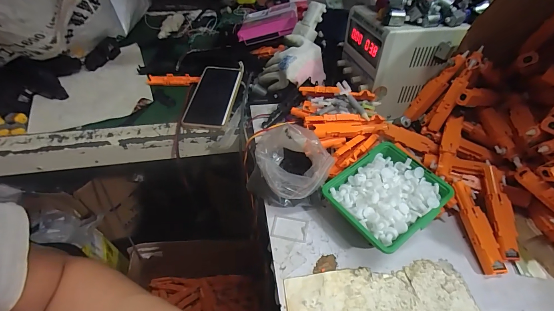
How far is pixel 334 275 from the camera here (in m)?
0.326

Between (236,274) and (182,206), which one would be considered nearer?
(236,274)

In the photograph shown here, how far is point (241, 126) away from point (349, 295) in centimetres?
32.1

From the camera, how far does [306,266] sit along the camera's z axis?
337 mm

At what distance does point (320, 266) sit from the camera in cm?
33.7

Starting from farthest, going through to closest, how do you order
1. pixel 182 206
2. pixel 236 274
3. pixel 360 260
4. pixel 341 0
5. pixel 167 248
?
pixel 182 206
pixel 236 274
pixel 167 248
pixel 341 0
pixel 360 260

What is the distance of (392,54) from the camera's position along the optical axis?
16.18 inches

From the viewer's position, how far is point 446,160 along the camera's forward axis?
1.313 ft

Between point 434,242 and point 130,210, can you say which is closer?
point 434,242

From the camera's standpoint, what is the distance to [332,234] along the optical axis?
0.366 metres

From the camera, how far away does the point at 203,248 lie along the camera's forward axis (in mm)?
792

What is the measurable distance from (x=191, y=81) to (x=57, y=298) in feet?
1.434

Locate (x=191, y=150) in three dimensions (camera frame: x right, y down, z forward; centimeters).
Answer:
(-14.7, -0.8, 52.0)

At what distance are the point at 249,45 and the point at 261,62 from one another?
50 mm

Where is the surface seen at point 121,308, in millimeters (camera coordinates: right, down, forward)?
(-152, 151, 287)

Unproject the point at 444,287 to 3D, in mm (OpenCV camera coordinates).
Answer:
(192, 152, 320)

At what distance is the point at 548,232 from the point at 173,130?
547 mm

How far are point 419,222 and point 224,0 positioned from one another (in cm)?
73.6

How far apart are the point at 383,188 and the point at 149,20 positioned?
2.539 ft

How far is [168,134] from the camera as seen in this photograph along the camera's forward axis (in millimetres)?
508

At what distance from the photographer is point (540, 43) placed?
15.90 inches

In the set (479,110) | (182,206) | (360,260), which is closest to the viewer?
(360,260)

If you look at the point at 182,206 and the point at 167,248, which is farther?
the point at 182,206
